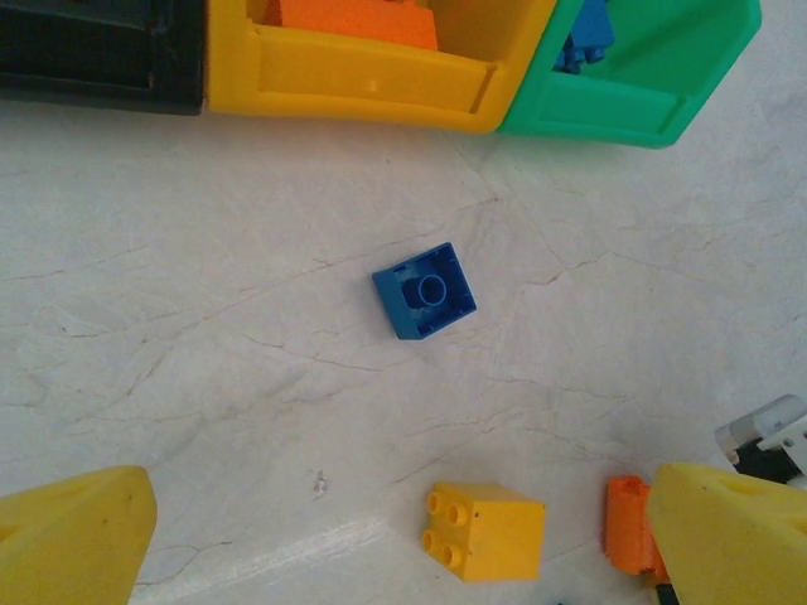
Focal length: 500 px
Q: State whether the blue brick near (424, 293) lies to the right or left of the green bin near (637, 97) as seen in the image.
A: left
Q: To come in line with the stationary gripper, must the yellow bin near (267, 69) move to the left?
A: no
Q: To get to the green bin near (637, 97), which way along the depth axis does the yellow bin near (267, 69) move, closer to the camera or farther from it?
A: farther
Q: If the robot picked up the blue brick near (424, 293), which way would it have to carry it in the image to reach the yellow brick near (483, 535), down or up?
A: down
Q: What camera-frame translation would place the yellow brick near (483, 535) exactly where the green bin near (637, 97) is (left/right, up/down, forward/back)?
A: right by 8.1 cm, up by 19.3 cm, forward by 3.9 cm
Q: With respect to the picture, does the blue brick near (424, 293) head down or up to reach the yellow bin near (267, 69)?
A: up
